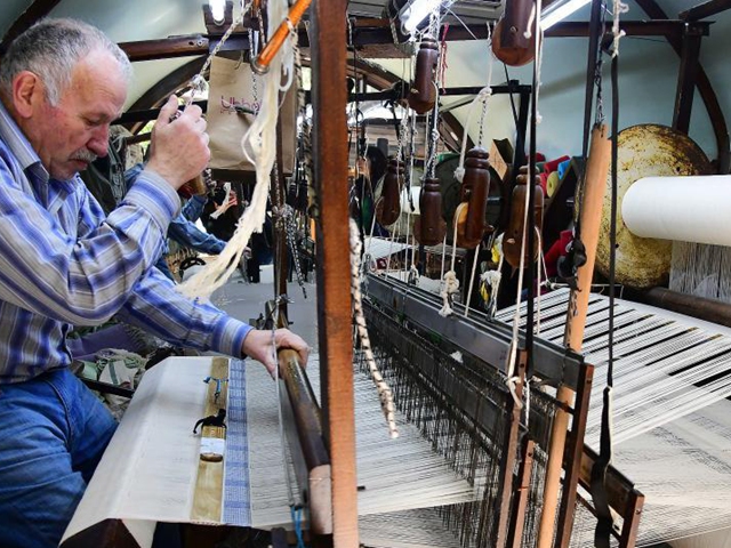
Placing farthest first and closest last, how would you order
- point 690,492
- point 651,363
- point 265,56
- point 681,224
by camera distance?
point 681,224, point 651,363, point 690,492, point 265,56

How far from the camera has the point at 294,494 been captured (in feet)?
3.12

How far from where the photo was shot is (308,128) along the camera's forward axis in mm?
1000

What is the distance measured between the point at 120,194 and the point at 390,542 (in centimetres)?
282

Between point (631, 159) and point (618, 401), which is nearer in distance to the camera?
point (618, 401)

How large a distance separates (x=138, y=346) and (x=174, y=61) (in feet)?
14.6

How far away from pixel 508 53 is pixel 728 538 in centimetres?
139

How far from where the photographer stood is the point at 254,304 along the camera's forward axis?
3.58m

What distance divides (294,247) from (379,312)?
47cm

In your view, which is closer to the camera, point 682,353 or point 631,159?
point 682,353

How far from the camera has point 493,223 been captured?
3.18 metres

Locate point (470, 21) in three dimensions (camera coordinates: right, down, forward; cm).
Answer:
(41, -99, 222)

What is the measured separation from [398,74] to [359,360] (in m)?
5.16

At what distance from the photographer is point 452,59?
216 inches

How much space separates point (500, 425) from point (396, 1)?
1250 millimetres

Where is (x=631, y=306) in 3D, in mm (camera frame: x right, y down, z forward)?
(985, 121, 2126)

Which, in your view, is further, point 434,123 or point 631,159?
point 631,159

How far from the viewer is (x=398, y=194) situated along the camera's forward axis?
2.04 meters

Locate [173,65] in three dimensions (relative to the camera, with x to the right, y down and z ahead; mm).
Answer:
(-2191, -2370, 6302)

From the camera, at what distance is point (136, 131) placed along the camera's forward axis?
6.93 metres

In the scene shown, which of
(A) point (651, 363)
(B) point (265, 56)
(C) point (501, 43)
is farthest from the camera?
(A) point (651, 363)

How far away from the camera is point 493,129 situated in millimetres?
5901

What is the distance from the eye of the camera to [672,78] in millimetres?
3510
